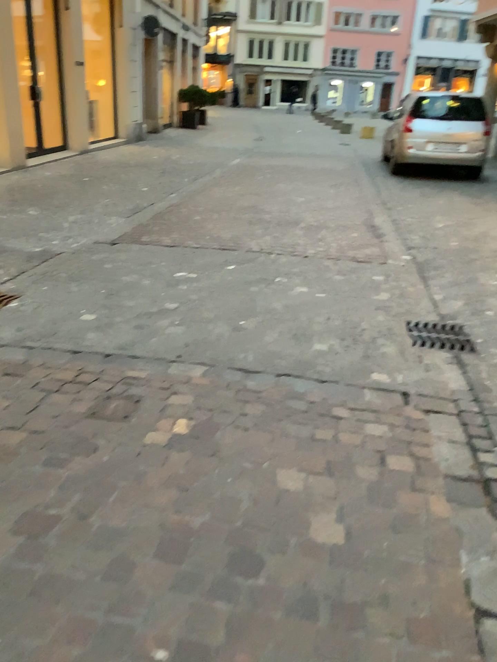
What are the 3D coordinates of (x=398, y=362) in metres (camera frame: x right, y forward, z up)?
(0.84, 3.02, -0.21)

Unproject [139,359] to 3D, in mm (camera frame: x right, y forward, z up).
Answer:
(-565, 2865, -187)

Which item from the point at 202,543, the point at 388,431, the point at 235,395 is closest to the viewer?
the point at 202,543

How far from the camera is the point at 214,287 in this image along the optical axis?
13.2ft

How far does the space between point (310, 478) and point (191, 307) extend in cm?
184

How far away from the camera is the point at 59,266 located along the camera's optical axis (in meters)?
4.48

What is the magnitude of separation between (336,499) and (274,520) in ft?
0.84

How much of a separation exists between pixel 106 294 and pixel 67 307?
0.33 m

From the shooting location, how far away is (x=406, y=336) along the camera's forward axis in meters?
3.38

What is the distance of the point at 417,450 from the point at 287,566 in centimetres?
86

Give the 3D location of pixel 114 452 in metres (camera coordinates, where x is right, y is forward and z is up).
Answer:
(-0.51, 2.11, -0.50)

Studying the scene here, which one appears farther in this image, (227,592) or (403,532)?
(403,532)

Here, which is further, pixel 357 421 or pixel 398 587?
pixel 357 421

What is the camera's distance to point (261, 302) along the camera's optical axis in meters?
3.76

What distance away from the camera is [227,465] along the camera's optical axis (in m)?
2.07

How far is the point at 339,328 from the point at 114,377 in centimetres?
145

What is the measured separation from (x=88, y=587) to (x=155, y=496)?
0.41 metres

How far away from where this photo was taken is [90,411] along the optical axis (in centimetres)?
238

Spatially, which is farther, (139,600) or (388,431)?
(388,431)

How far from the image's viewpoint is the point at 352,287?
4.17 m

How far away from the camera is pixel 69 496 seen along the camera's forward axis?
73.3 inches

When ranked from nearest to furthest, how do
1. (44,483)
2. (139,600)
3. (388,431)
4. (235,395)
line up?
1. (139,600)
2. (44,483)
3. (388,431)
4. (235,395)

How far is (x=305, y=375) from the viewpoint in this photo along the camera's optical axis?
2793 millimetres
